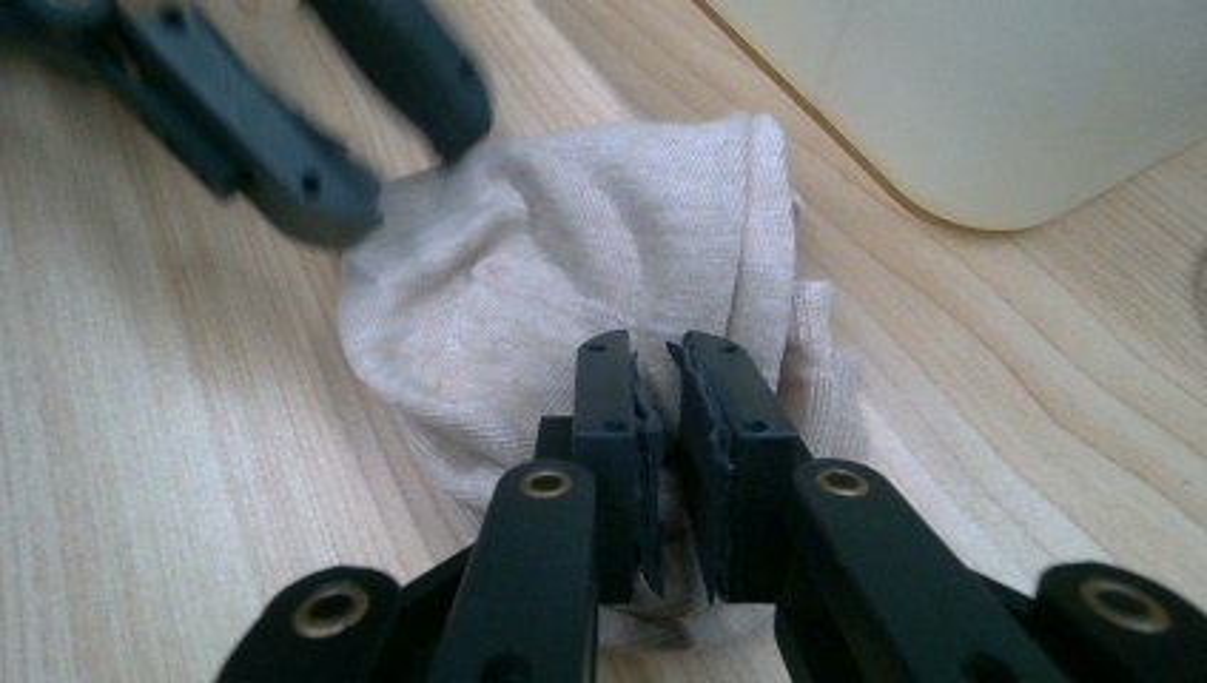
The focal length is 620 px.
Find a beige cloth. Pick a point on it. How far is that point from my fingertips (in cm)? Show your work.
Where the fingertips would meet: pixel (651, 377), depth ≈ 11.2 cm
Beige cloth: pixel (593, 231), depth ≈ 10.0 cm
Forward = object depth − fingertip depth = 10.0 − 11.2 = -1.2 cm
Right of the fingertips ≈ -1.0 cm
Down from the fingertips ≈ -2.4 cm
Total distance = √(forward² + right² + down²) = √((-1.2)² + (-1.0)² + (-2.4)²) = 2.9 cm
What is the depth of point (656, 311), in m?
0.096
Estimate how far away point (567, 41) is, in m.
0.176
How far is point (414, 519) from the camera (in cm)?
10.7
